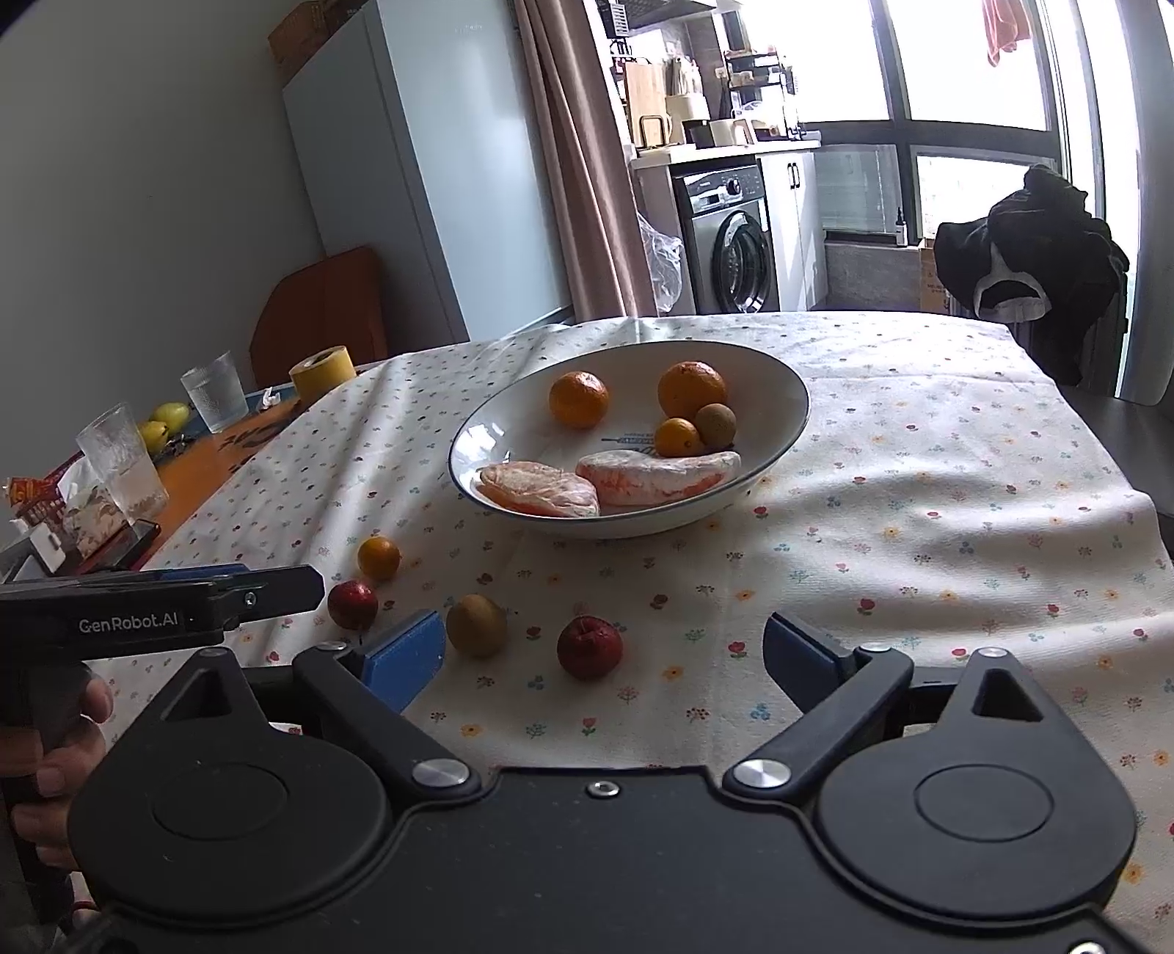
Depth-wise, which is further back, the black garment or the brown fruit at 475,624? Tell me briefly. The black garment lies farther out.
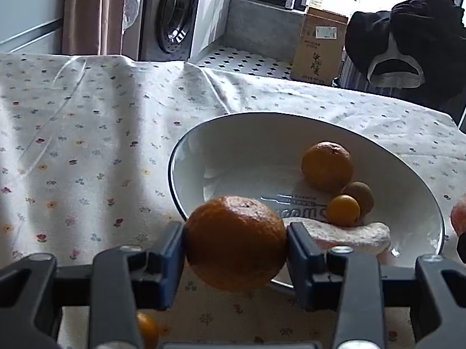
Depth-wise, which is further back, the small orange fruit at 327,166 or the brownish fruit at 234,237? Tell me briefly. The small orange fruit lies farther out.
